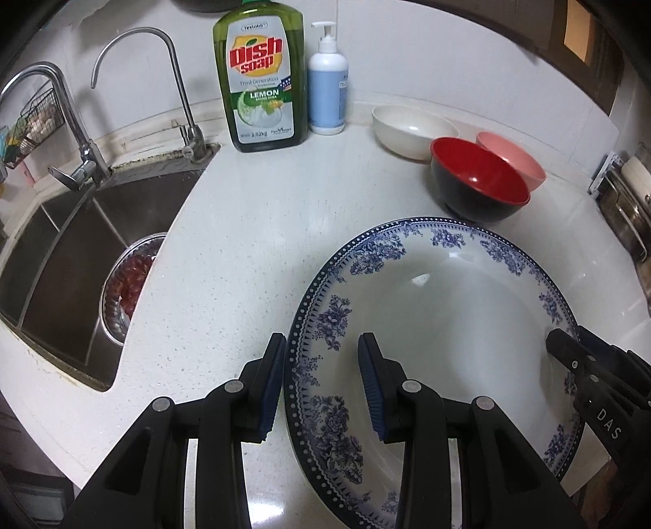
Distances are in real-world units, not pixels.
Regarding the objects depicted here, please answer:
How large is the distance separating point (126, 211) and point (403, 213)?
516mm

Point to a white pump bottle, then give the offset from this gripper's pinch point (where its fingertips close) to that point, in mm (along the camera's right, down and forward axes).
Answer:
(328, 90), offset (8, -290, 144)

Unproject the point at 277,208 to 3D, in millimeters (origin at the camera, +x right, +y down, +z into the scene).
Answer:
(-46, -70, 247)

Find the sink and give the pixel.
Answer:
(69, 261)

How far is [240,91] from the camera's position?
0.231 meters

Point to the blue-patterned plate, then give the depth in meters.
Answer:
(440, 326), 0.155 meters

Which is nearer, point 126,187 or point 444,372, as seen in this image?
point 444,372

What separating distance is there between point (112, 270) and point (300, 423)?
522mm

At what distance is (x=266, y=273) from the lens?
0.666ft

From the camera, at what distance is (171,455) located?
0.159 feet

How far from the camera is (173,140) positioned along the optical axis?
365 mm

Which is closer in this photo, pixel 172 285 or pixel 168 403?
pixel 168 403

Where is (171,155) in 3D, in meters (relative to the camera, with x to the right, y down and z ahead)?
(-0.276, -0.219, 0.355)

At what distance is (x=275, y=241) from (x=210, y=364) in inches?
4.71

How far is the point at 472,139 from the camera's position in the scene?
1.167 feet

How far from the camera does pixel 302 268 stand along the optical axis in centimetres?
20.6

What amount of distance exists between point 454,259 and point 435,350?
0.219 feet

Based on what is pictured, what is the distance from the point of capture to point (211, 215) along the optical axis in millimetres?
244

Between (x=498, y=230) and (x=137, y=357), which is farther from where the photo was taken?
(x=498, y=230)

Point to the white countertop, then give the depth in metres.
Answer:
[252,228], 0.231 metres

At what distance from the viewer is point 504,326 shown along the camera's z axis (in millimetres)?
150
